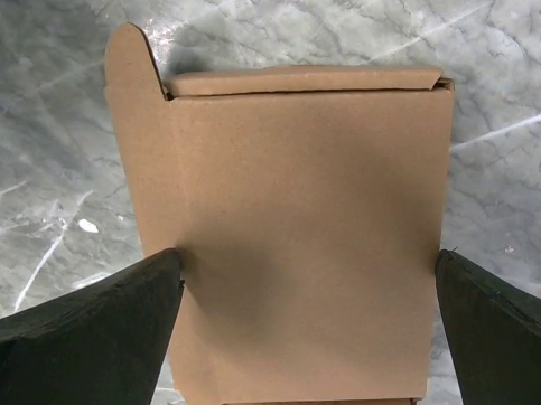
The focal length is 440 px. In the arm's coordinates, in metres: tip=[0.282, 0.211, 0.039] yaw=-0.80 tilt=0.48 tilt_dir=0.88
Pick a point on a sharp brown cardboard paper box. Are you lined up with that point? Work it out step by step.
Sharp brown cardboard paper box: pixel (290, 180)
Spot straight below the gripper: (307, 260)
Gap right in the image ≈ -0.005 m
Gap up in the image ≈ 0.028 m
Image right, in the arm's axes = (cos(yaw), sin(yaw)) = (cos(-0.80), sin(-0.80)) = (0.697, -0.717)
Image up, in the arm's axes = (-sin(yaw), cos(yaw)) = (0.717, 0.697)
Move = gap right × image right + gap up × image up = -0.005 × (0.697, -0.717) + 0.028 × (0.717, 0.697) = (0.017, 0.023) m
New position = tip + move = (0.282, 0.211) + (0.017, 0.023) = (0.299, 0.234) m
Length of the move = √(0.017² + 0.023²) = 0.029 m
Lined up (within 0.02 m)? 0.029 ≥ 0.02, so no
